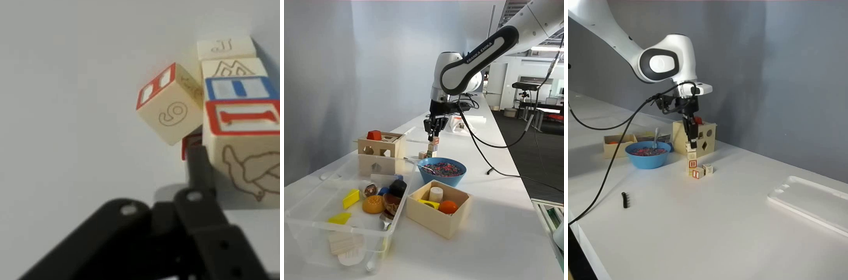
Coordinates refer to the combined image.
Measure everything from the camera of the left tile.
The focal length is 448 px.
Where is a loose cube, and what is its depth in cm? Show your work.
Location: (173, 111)
Edges: (151, 80), (195, 128)
Size in pixels = √((195 − 151)² + (128 − 80)²) = 65 px
Physical size ≈ 3.8 cm
Depth = focal length × physical size / size in pixels = 448 × 3.8 / 65 = 26.2 cm
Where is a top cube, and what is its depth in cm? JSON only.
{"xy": [258, 173], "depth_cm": 15.6}
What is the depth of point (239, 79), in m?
0.200
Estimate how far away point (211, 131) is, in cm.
15.6
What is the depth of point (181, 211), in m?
0.119
